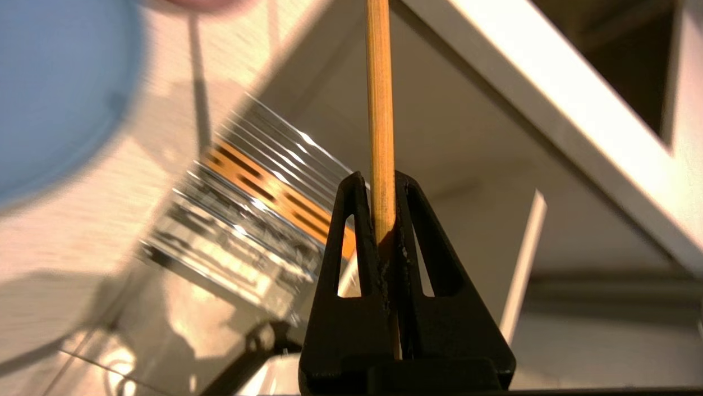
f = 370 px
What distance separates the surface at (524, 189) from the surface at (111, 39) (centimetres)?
Around 54 centimetres.
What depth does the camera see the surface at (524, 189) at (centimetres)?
Around 55 centimetres.
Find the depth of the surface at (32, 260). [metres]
Around 0.19 metres.
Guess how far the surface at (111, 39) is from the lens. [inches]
Around 9 inches.
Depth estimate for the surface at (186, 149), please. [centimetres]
Around 24 centimetres.
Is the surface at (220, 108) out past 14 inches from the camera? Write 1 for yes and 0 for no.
0
